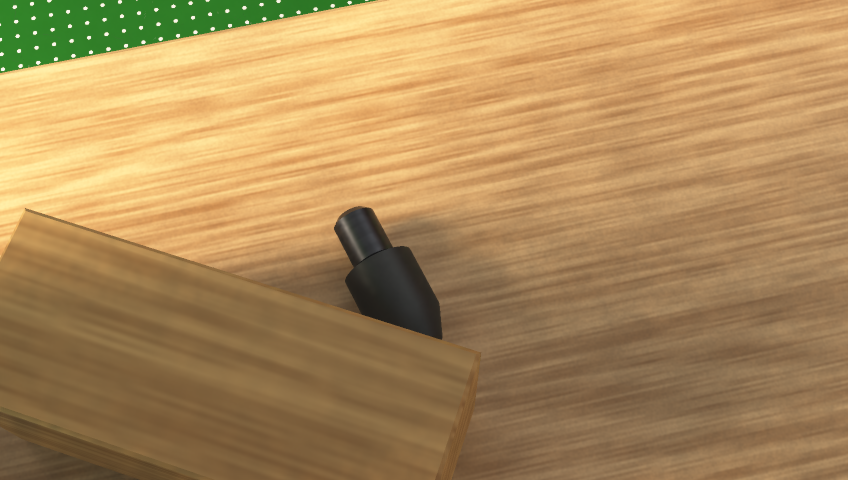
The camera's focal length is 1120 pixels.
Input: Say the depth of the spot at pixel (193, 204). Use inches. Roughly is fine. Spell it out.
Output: Ten inches.
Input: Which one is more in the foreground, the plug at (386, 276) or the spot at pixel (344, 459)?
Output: The spot at pixel (344, 459).
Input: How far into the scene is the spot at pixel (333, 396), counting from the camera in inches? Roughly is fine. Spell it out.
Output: Eight inches.
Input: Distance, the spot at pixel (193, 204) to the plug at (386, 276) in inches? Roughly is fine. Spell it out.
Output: Two inches.
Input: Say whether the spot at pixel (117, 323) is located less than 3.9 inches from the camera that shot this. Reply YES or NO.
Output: NO.
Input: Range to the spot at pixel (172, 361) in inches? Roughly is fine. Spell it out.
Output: Eight inches.
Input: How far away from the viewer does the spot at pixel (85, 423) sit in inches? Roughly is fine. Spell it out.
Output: Eight inches.
